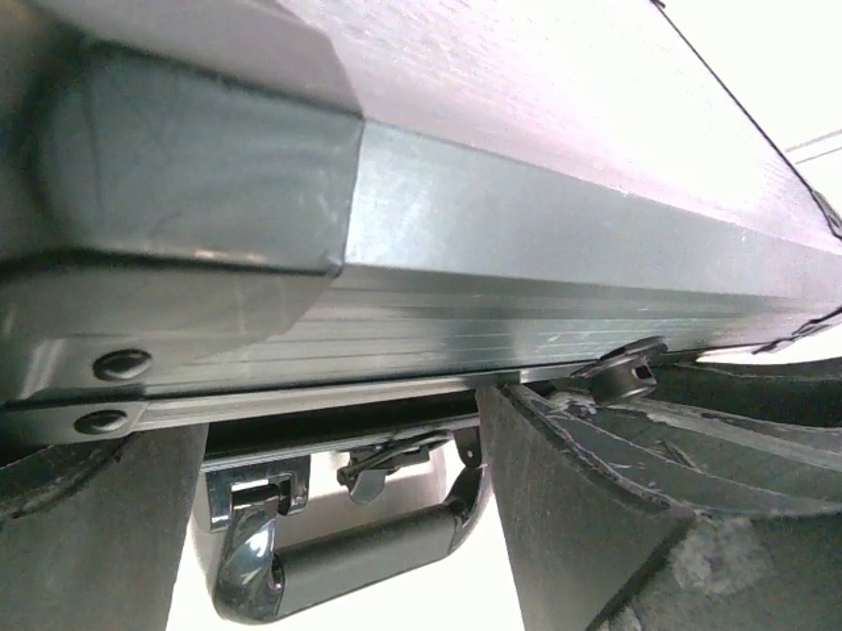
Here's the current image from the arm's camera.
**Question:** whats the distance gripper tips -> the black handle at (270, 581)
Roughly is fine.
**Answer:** Approximately 0.09 m

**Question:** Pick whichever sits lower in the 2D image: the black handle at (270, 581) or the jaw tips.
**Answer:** The black handle at (270, 581)

